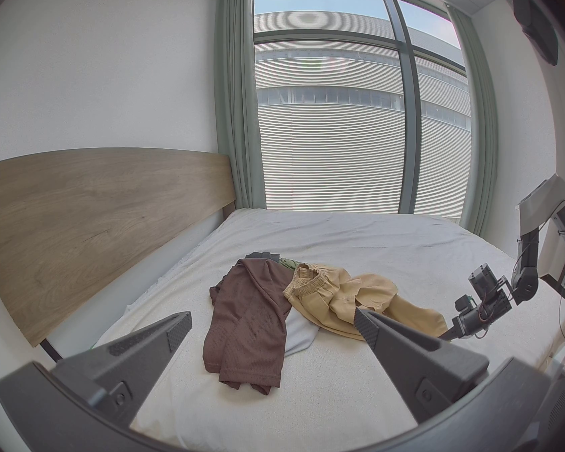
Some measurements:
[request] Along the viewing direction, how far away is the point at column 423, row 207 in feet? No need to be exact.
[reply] ~5 feet.
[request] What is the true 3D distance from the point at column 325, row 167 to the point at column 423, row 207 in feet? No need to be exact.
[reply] ~3 feet.
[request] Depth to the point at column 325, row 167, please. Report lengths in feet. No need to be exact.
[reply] ~5 feet.
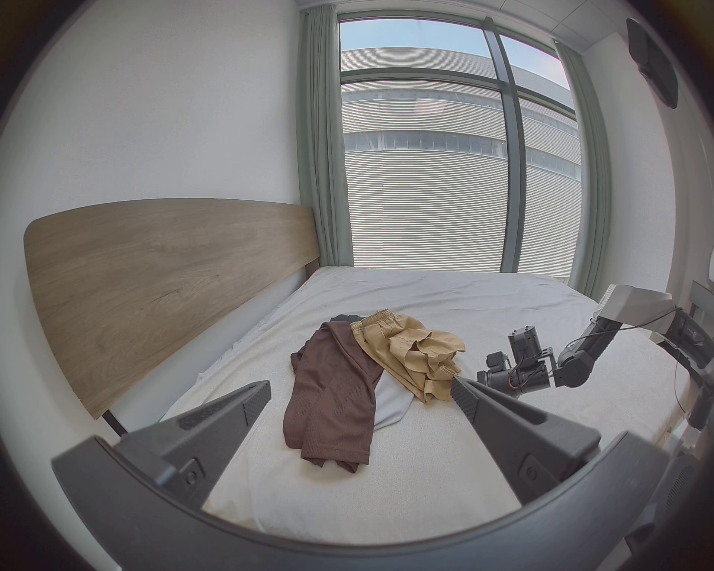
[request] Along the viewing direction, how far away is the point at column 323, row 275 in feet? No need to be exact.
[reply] ~4 feet.
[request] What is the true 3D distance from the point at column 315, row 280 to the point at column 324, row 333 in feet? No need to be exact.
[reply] ~2 feet.
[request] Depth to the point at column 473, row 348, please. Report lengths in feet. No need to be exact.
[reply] ~2 feet.
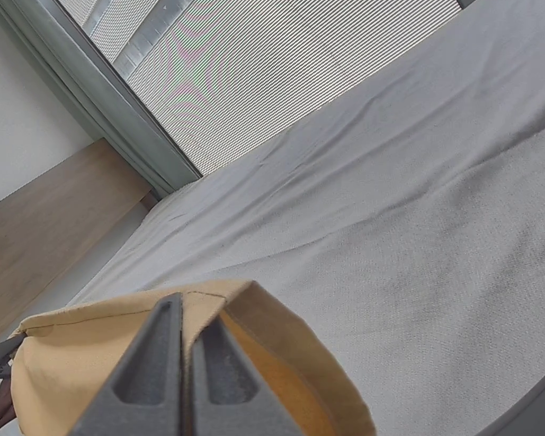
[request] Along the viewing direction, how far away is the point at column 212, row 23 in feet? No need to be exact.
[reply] ~3 feet.
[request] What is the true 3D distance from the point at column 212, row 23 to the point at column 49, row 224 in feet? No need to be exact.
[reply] ~4 feet.
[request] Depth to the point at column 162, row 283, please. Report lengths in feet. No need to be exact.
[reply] ~2 feet.
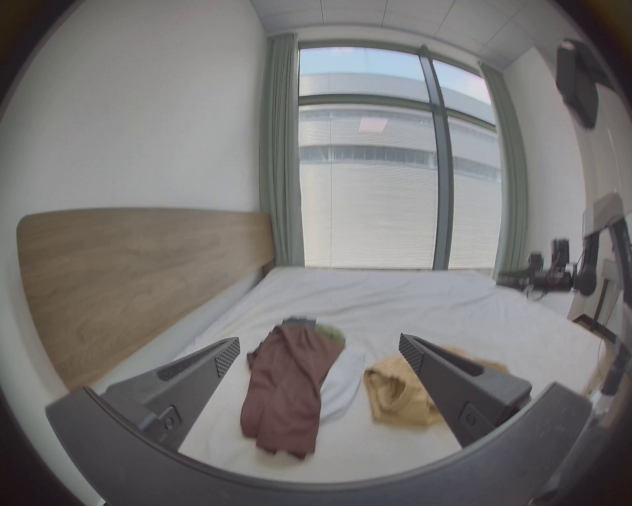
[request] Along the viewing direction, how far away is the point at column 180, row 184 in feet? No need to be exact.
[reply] ~2 feet.
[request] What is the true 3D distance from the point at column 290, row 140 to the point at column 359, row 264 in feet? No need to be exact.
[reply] ~4 feet.
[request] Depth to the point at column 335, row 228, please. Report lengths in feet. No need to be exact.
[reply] ~5 feet.
